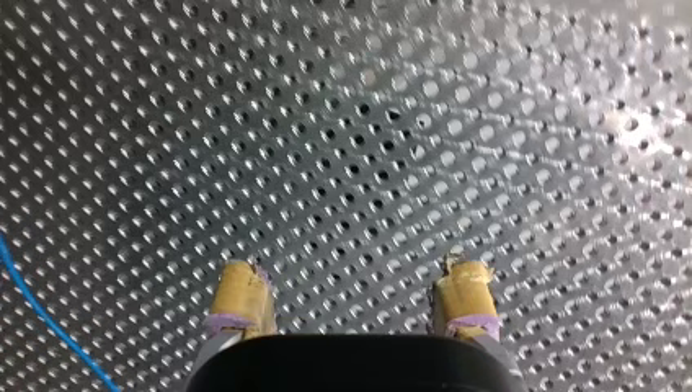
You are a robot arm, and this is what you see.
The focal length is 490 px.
- I'd like the distance from the camera to the spot at (x=603, y=314). Measure in metres.
- 0.329 m.
- I'd like the distance from the camera to the spot at (x=149, y=72). Measure in metres.
- 0.333 m.
- how much further is the spot at (x=198, y=317) than the spot at (x=368, y=77) from the cam
Measure in metres.
- 0.068 m.
- Between the spot at (x=575, y=204) and the spot at (x=128, y=231), which is nearer the lens?
- The spot at (x=575, y=204).
- I'm wondering how far the spot at (x=575, y=204) is from the spot at (x=227, y=206). Measure in metres.
- 0.233 m.
- What distance separates the spot at (x=368, y=77) from the spot at (x=128, y=231) in metres?
- 0.213 m.
